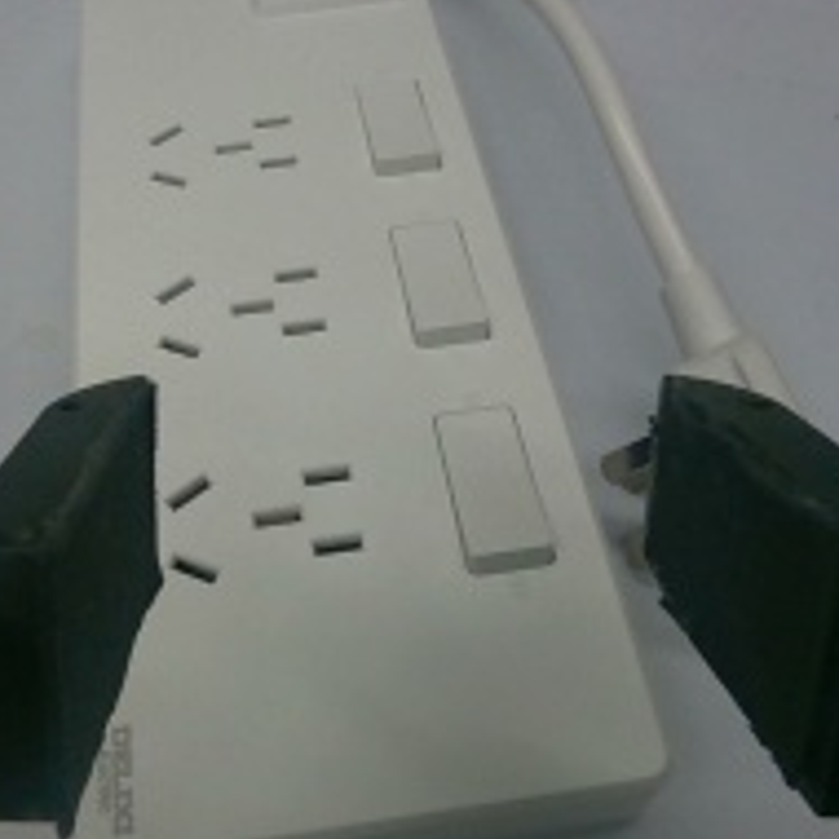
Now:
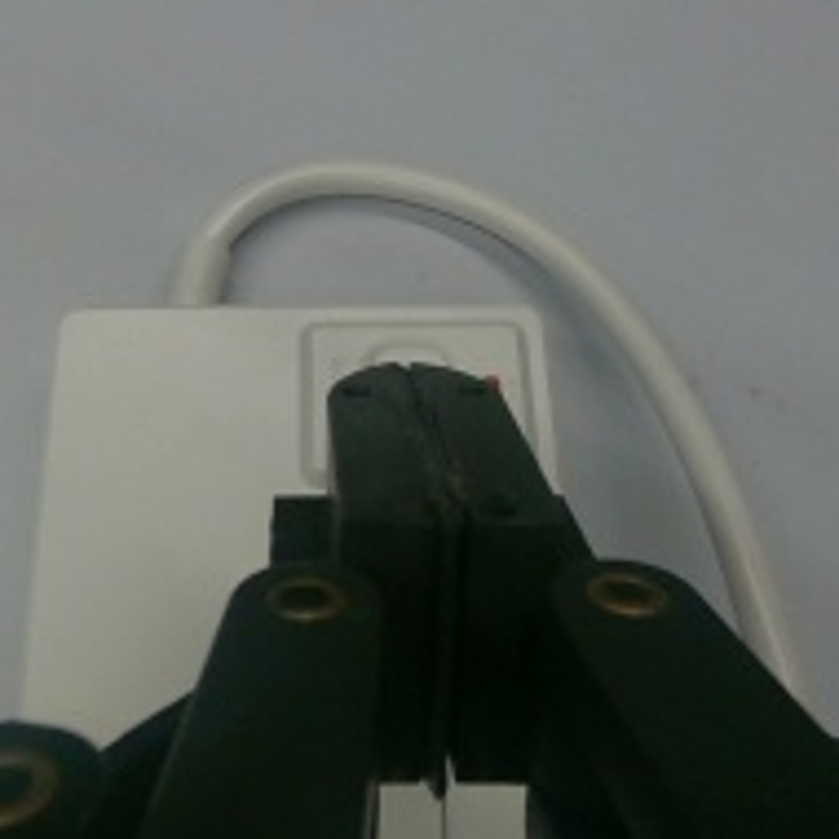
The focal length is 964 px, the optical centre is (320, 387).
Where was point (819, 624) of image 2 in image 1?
[636, 104]
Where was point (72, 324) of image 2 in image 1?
out of view
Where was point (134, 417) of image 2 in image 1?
[138, 5]
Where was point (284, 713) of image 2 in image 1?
on the gripper
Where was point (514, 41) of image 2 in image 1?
out of view
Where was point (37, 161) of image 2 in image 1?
out of view
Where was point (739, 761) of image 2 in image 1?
on the gripper
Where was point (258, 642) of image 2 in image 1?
on the gripper
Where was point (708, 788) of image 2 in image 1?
on the gripper
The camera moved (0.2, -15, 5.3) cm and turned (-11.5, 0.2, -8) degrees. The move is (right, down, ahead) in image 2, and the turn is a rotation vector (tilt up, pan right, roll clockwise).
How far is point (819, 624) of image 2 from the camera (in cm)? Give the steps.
In image 1: (636, 104)
Lens distortion: small
Corrected for the turn = (636, 104) rotated by (11.5, -0.2, 8) degrees = (711, -69)
Parallax in y = -69 - 624 = -693 px
Pixels from centre = -69 - 387 = -456 px
Depth = (focal length · move down - pixels from centre · move ahead) / parallax = (964 · (-15) - (-456) · 5.3) / (-693) = (-14460 - (-2416.8)) / (-693) = -12043.2 / (-693) = 17.4 cm
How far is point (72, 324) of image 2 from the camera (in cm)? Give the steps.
In image 1: out of view, so can't triangulate
Estimated depth ≈ 16.5 cm
